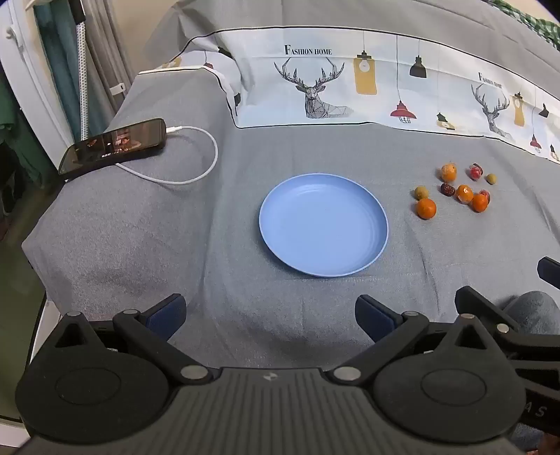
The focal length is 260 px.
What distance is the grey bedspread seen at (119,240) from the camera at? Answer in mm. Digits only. 239
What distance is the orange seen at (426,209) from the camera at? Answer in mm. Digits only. 394
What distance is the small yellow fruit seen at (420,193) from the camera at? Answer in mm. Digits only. 425
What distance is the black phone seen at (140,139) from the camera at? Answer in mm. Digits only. 299
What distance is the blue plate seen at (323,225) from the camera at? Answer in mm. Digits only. 405
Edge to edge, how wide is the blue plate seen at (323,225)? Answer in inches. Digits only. 7.9
